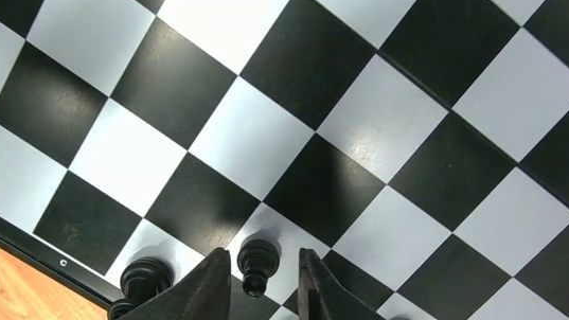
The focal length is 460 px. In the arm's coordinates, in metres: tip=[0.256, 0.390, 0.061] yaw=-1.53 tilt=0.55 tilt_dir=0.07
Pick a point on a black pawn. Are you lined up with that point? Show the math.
Black pawn: at (258, 264)
Spot straight below the gripper: (266, 233)
Error right in the image ~ -0.002 m
Error up in the image ~ -0.010 m
Image right, in the arm's axes = (cos(yaw), sin(yaw)) = (cos(-1.53), sin(-1.53)) = (0.041, -0.999)
Image up, in the arm's axes = (-sin(yaw), cos(yaw)) = (0.999, 0.041)
Move = error right * image right + error up * image up = -0.002 * (0.041, -0.999) + (-0.010) * (0.999, 0.041) = (-0.010, 0.002) m
New position = tip + move = (0.256, 0.390) + (-0.010, 0.002) = (0.246, 0.392) m
Length of the move = sqrt((-0.010)**2 + 0.002**2) = 0.010 m
Lined up (within 0.02 m)? 0.010 < 0.02, so yes
